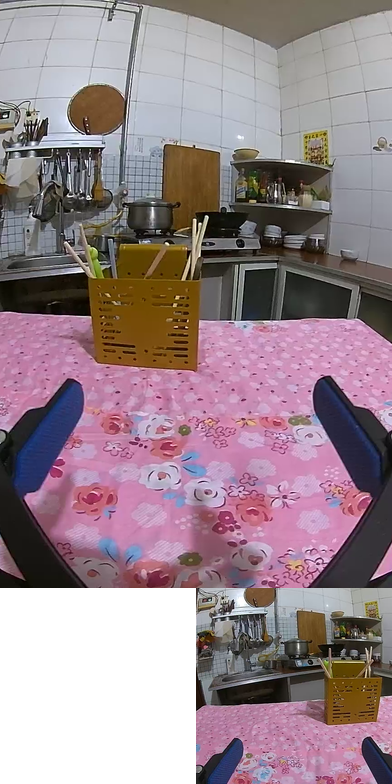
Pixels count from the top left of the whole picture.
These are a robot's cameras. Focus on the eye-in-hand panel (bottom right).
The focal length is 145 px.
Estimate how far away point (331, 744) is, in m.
0.300
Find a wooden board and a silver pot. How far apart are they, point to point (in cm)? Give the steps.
Wooden board: at (311, 629), depth ≈ 169.4 cm
Silver pot: at (296, 648), depth ≈ 131.2 cm
Difference in the image plane ≈ 44.3 cm
Depth difference = 169.4 - 131.2 = 38.2 cm
Total distance = √(difference in the image plane² + depth difference²) = √(44.3² + 38.2²) = 58.5 cm
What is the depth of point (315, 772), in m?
0.228
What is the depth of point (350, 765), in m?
0.235
